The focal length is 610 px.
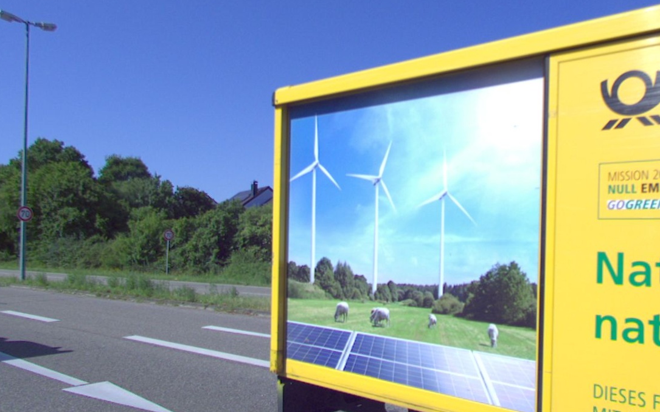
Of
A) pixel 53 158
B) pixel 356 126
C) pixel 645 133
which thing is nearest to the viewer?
pixel 645 133

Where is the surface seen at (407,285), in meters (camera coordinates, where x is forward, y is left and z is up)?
(2.61, -0.34, -0.34)

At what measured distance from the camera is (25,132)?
81.5 feet

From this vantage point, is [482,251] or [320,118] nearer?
[482,251]

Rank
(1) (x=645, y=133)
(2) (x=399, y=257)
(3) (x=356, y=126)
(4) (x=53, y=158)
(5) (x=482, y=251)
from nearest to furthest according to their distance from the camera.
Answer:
1. (1) (x=645, y=133)
2. (5) (x=482, y=251)
3. (2) (x=399, y=257)
4. (3) (x=356, y=126)
5. (4) (x=53, y=158)

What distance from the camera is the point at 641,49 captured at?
1.96 meters

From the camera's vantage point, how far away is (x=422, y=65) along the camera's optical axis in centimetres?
256

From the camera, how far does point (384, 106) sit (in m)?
2.79

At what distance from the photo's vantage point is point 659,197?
6.29ft

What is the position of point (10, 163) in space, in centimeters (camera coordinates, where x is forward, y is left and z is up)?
(6194, 3157, 405)

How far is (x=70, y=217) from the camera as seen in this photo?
52314 millimetres

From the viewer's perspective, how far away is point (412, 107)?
268cm

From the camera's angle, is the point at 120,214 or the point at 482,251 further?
the point at 120,214

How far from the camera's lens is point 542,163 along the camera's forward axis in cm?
224

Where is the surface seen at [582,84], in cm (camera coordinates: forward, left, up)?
(209, -88, 41)

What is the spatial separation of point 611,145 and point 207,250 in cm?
3839

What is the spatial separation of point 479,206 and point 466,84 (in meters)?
0.50

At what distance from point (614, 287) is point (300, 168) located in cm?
168

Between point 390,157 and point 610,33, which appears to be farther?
point 390,157

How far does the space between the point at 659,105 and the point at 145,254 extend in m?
44.1

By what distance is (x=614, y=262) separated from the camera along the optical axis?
199cm

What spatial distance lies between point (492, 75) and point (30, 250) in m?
64.3

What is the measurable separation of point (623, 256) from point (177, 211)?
68649 mm
